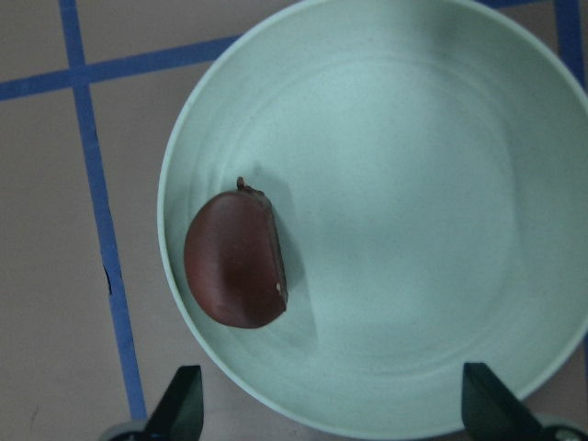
Does the extended centerline of the gripper come within 4 cm of the pale green plate near [413, 184]? Reply YES or NO.
Answer: NO
Estimate the distance between the camera and the pale green plate near [413, 184]. Answer in cm.
Answer: 20.0
